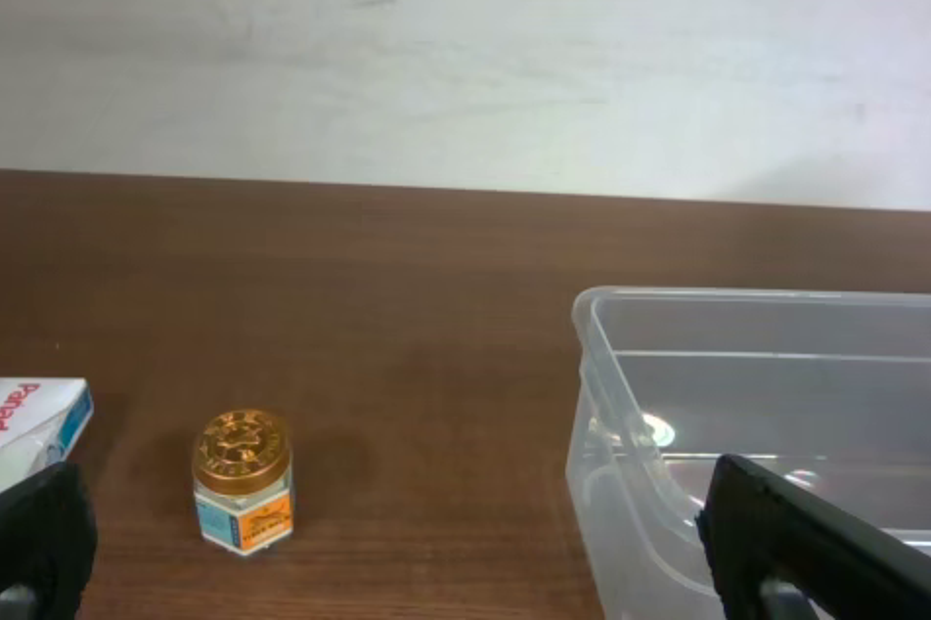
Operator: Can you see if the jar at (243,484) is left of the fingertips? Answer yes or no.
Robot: Yes
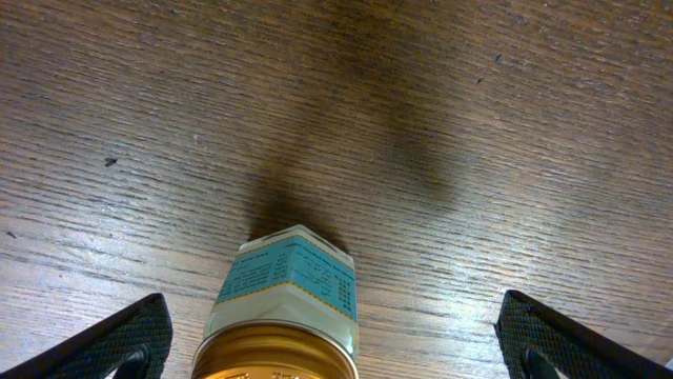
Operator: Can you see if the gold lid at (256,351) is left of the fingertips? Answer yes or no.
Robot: Yes
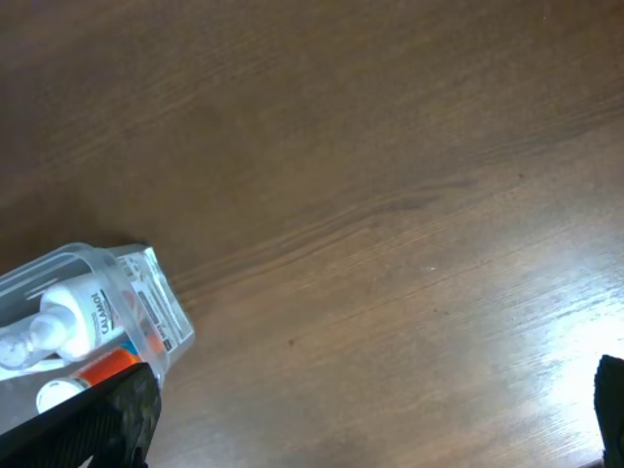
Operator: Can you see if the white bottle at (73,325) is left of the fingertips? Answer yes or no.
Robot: Yes
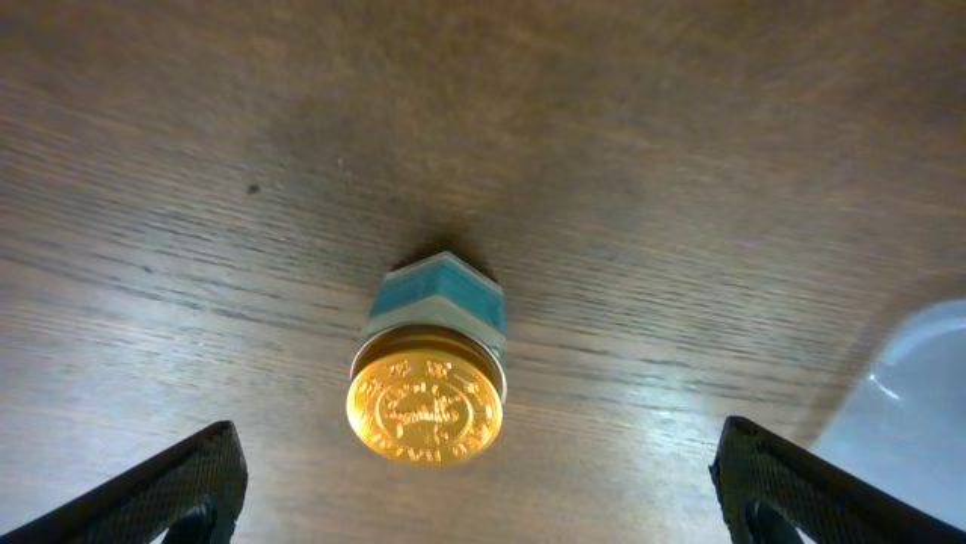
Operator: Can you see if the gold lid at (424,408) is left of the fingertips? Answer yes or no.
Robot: Yes
